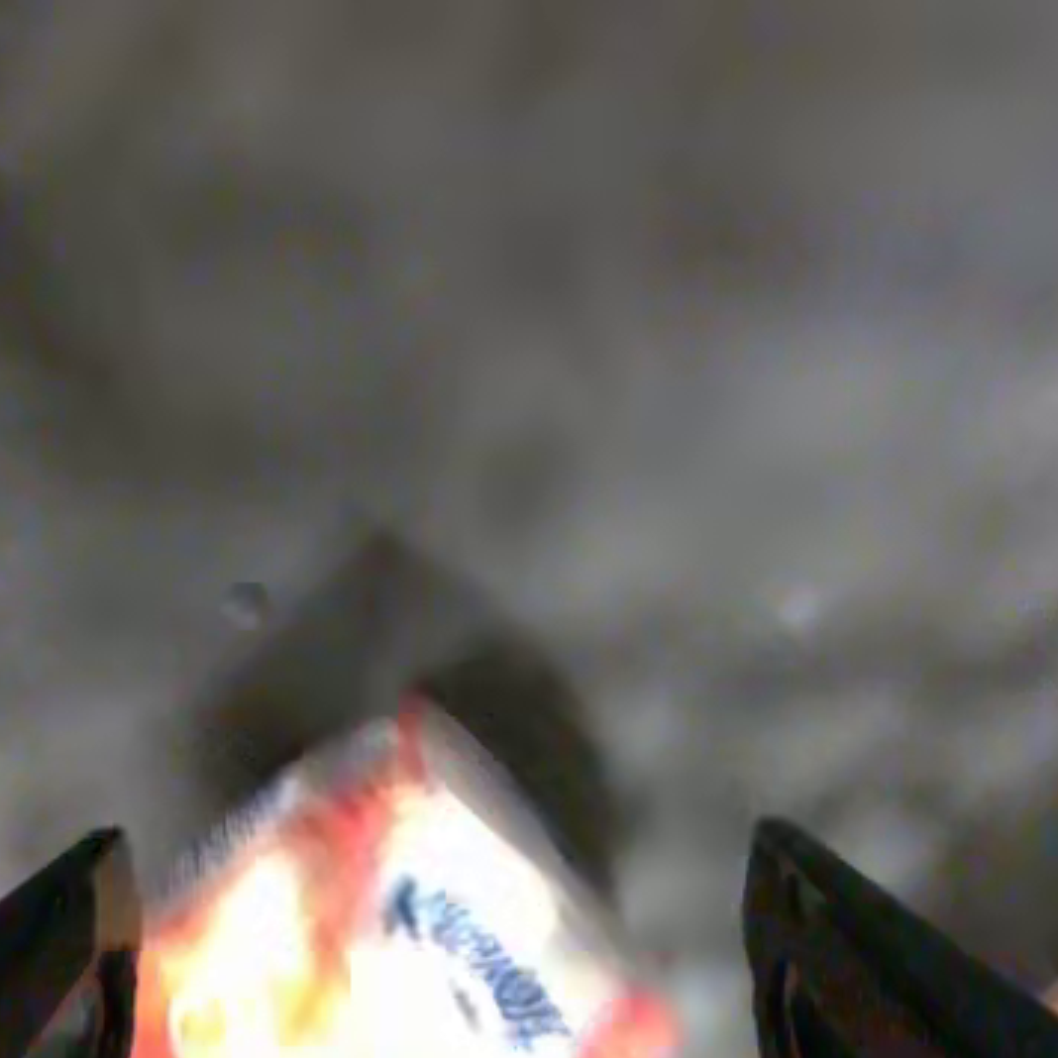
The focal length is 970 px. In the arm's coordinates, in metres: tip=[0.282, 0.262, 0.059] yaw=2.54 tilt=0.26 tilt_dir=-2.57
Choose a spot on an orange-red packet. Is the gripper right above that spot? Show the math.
Orange-red packet: pixel (384, 952)
Where the gripper would land: (423, 779)
Error right in the picture ≈ -0.005 m
Error up in the picture ≈ -0.019 m
Picture right, in the arm's axes = (cos(yaw), sin(yaw)) = (cos(2.54), sin(2.54)) = (-0.824, 0.566)
Picture up, in the arm's axes = (-sin(yaw), cos(yaw)) = (-0.566, -0.824)
Move = error right × picture right + error up × picture up = -0.005 × (-0.824, 0.566) + (-0.019) × (-0.566, -0.824) = (0.015, 0.013) m
Goal = tip + move = (0.282, 0.262) + (0.015, 0.013) = (0.297, 0.275) m
Distance to move = √(0.015² + 0.013²) = 0.01985 m
Lined up (within 0.02 m)? 0.01985 < 0.02, so yes
